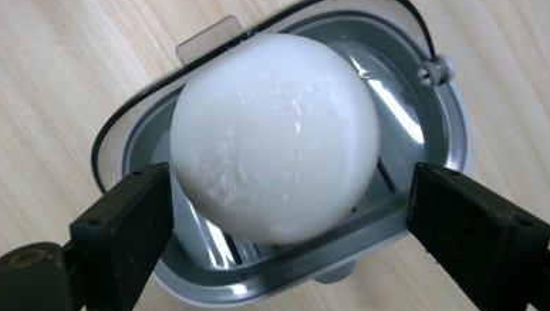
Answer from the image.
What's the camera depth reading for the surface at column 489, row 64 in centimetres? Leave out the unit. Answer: 15.1
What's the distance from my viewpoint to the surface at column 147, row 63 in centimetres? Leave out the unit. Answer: 15.2
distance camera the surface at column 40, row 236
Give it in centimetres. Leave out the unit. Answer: 16.9
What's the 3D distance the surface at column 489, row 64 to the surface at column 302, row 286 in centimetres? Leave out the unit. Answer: 14.7
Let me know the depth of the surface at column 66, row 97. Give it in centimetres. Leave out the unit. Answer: 15.5
